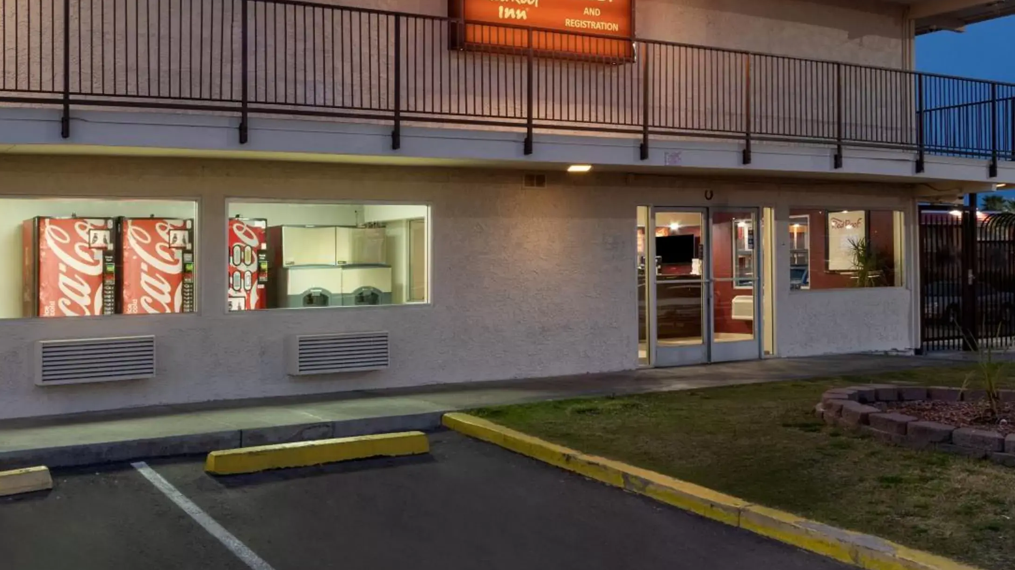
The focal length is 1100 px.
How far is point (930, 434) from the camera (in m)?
8.87
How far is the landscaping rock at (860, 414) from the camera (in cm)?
982.0
